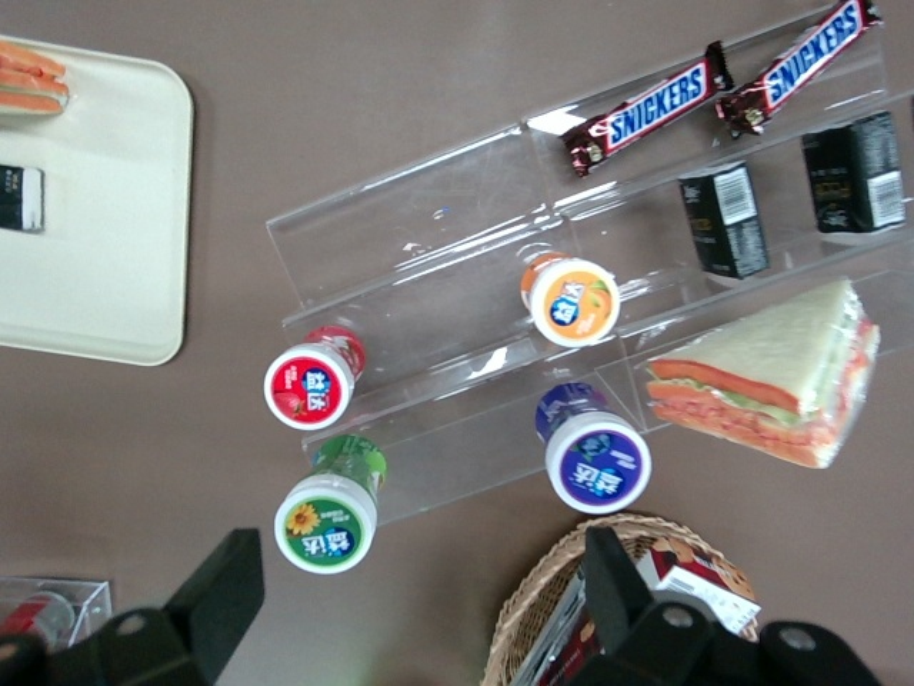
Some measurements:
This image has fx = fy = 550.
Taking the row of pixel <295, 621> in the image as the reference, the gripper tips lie above it.
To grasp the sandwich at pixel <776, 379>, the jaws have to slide right.
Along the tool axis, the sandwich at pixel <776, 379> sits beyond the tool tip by 5in.
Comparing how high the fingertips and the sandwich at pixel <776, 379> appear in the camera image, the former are lower.
